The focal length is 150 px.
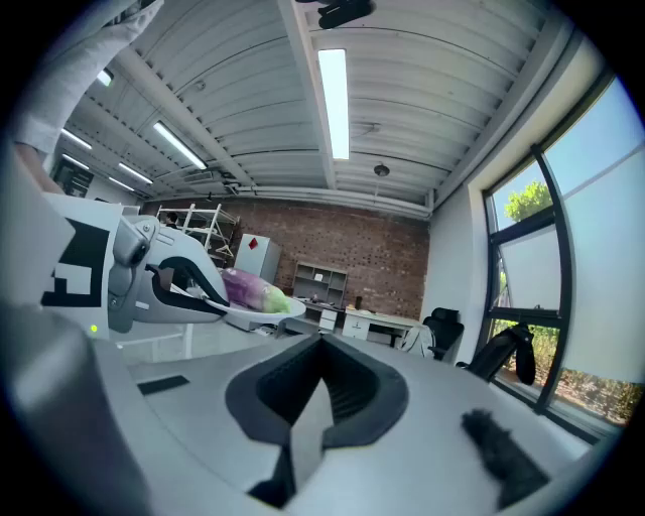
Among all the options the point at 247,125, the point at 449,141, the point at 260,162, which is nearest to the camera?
the point at 449,141

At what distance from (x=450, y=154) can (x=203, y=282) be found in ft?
8.763

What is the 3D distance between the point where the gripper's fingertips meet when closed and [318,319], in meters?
2.376

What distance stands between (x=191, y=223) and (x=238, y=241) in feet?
5.203

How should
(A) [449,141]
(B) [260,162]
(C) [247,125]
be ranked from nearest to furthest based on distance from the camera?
(A) [449,141], (C) [247,125], (B) [260,162]

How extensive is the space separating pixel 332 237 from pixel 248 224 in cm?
175.4

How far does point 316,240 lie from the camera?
267.7cm

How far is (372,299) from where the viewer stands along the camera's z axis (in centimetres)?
239.6

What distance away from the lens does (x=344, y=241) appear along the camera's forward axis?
2.613 meters

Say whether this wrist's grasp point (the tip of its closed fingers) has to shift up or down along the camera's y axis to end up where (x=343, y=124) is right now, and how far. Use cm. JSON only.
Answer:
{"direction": "up", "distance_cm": 131.4}

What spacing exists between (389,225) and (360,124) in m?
1.662

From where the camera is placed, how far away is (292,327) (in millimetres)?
2342

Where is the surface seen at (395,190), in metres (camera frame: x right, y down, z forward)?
(1.265, -1.234, 2.546)

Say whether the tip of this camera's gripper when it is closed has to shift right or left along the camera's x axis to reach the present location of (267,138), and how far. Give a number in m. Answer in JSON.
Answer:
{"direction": "left", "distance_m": 0.866}

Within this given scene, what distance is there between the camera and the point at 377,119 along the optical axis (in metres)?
1.372

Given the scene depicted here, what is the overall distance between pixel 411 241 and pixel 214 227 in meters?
3.691

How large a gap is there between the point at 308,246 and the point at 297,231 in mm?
365

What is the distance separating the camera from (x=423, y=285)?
2338 millimetres

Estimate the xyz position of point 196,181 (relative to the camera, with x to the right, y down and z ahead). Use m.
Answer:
(-3.048, -1.777, 2.705)

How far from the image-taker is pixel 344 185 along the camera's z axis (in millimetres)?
2667

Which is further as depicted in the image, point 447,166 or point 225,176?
point 225,176

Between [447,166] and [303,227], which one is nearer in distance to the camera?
[447,166]

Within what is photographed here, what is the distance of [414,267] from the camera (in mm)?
2404

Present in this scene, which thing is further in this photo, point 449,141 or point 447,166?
point 447,166

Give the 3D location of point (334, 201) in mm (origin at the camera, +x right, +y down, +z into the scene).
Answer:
(134, -1037, 2682)

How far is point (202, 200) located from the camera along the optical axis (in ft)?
10.551

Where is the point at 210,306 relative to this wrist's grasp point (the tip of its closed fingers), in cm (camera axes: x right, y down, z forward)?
(-12.7, 0.3, 4.0)
